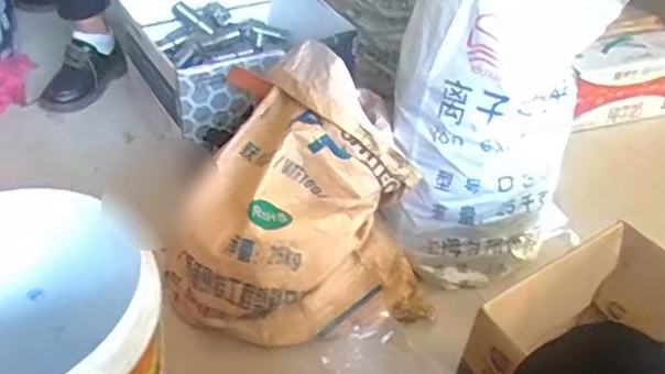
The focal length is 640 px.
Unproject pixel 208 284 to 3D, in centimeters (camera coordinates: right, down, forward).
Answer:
(-17.9, 14.1, 92.1)

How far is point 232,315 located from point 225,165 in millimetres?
223

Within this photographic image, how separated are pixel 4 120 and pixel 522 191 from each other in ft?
3.329

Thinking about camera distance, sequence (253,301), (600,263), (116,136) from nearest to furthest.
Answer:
(600,263) < (253,301) < (116,136)

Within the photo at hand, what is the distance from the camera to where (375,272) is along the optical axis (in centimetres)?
99.3

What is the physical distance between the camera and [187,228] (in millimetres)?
917

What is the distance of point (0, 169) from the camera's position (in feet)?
3.859

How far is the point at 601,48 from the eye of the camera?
137.5 centimetres

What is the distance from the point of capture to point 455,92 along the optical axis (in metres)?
0.920

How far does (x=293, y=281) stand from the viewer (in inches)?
36.29

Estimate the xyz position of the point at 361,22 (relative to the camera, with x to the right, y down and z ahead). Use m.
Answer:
(0.062, -0.352, 1.363)

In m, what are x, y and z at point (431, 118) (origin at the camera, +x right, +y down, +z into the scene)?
(0.149, -0.104, 0.963)

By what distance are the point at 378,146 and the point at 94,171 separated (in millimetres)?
616

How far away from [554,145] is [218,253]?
1.785 ft

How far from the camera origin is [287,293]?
0.925 meters

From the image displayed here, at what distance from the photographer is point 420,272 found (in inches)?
42.40

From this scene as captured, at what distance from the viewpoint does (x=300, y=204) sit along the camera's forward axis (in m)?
0.915

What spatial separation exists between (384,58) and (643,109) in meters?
0.596

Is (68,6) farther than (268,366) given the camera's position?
Yes

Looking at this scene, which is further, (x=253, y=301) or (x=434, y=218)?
(x=434, y=218)

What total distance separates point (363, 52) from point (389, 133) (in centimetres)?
42.2

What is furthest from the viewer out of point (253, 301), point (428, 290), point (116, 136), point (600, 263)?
point (116, 136)
